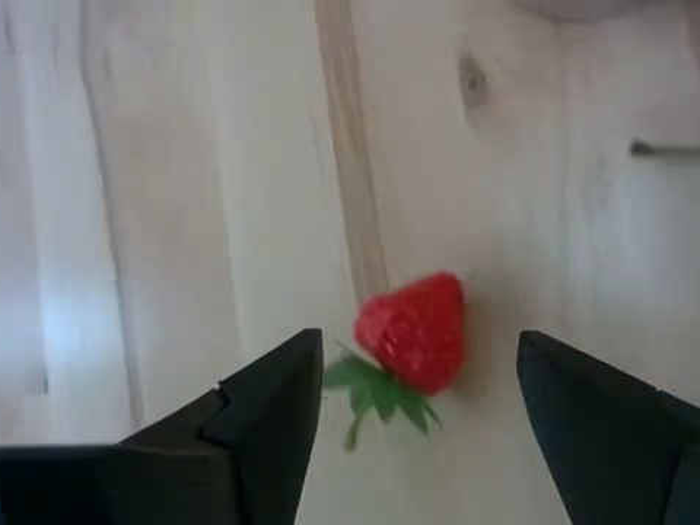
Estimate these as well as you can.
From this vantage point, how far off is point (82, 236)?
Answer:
approximately 19.2 centimeters
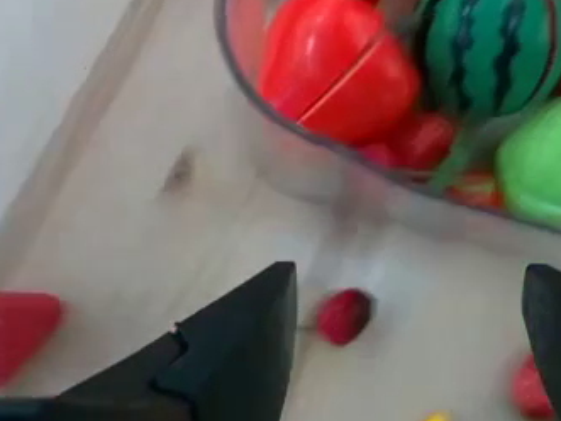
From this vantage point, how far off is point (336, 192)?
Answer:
approximately 22.4 centimeters
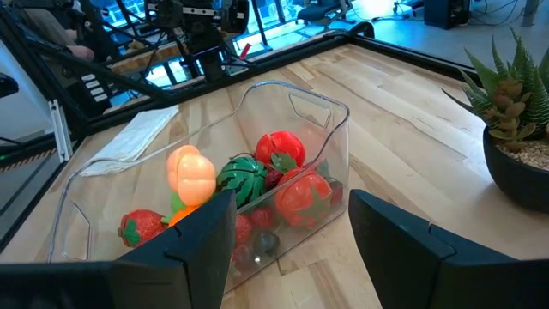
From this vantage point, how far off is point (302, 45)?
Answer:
approximately 77.5 centimeters
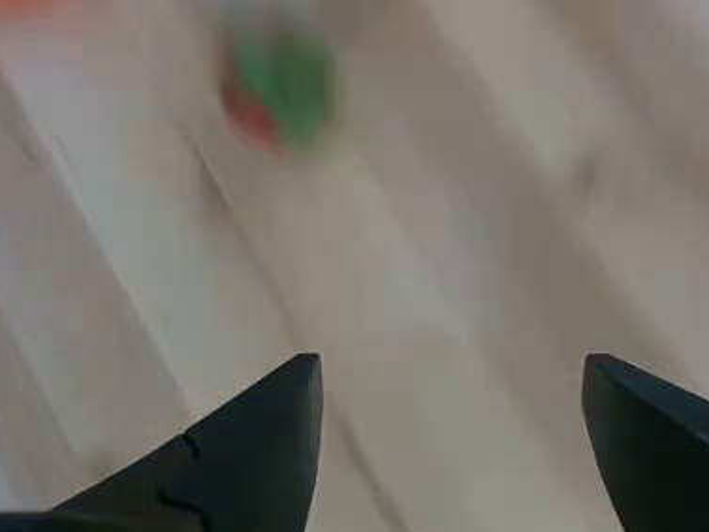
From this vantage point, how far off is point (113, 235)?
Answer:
approximately 21.7 centimeters
